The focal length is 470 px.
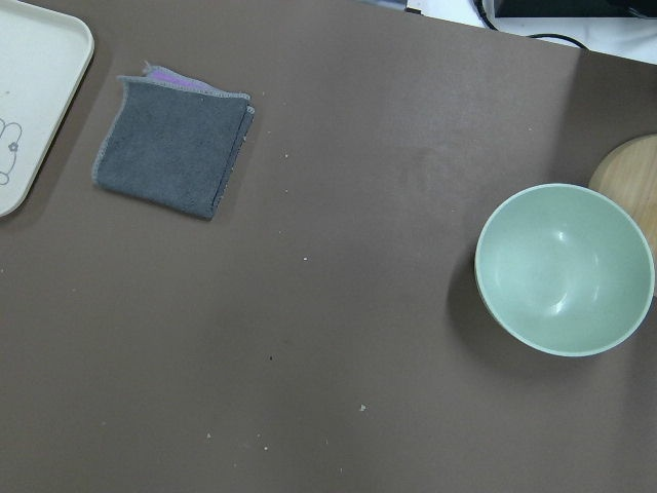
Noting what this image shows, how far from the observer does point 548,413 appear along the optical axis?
395mm

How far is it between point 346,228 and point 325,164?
0.215 feet

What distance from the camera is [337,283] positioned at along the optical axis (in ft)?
1.400

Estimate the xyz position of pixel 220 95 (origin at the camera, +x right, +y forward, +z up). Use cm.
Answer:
(-10.7, 46.3, 14.6)

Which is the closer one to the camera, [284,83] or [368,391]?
[368,391]

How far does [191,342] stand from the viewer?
423 mm

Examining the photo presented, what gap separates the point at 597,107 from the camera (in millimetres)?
449

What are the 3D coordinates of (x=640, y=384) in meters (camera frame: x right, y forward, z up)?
(0.260, 0.397, -0.117)

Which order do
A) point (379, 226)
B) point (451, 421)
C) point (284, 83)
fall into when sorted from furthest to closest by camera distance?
point (284, 83), point (379, 226), point (451, 421)

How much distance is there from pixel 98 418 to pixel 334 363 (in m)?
0.212

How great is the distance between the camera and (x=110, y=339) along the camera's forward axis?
1.401 feet

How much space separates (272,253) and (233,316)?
0.067 meters

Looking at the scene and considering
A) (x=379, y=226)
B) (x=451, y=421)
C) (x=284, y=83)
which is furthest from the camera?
(x=284, y=83)

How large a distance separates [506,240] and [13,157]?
0.474m

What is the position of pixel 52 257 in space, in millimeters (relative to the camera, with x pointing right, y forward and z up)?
(-260, 446, -12)

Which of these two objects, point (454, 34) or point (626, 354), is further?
point (454, 34)

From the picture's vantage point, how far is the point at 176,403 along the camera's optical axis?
0.413 metres

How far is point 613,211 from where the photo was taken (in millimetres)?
375

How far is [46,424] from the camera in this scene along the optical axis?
0.414m

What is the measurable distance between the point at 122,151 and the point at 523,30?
1.595 feet

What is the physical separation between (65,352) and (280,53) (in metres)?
0.350

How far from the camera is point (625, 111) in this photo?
17.61 inches

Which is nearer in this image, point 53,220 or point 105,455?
point 105,455
